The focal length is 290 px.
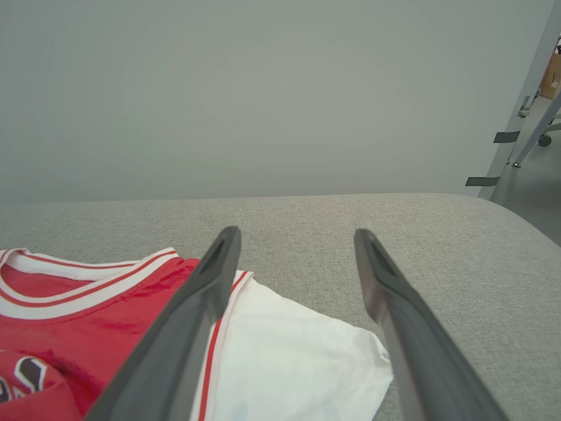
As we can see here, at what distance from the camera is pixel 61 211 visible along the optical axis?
325 millimetres

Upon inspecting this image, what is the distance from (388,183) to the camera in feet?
1.760

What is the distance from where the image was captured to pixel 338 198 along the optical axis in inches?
14.09

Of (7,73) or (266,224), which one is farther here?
(7,73)

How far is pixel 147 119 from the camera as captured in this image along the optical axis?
48.4cm

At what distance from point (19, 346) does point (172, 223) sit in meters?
0.156

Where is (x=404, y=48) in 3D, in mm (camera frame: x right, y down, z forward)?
(183, -238, 412)

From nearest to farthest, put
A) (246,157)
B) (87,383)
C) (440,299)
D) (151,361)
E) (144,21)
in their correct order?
1. (151,361)
2. (87,383)
3. (440,299)
4. (144,21)
5. (246,157)

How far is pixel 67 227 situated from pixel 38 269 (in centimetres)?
7.0

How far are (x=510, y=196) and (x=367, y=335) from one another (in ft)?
4.922

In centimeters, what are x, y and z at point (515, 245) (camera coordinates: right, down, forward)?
(24.0, 3.6, 28.4)

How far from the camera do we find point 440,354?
0.061 meters

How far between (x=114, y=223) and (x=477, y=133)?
0.562 metres

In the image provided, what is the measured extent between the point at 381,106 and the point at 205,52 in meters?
0.284

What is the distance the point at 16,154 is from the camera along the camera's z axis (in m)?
0.534

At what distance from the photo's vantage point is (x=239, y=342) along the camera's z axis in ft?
0.616

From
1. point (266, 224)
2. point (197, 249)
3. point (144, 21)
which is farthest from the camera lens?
point (144, 21)

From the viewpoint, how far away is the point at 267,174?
0.532m

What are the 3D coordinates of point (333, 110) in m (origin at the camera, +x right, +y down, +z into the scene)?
(0.086, -0.162, 0.464)

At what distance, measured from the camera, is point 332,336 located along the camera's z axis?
0.192 meters

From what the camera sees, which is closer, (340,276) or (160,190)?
(340,276)

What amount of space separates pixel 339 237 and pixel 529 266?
17.7cm

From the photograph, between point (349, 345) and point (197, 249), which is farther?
point (197, 249)
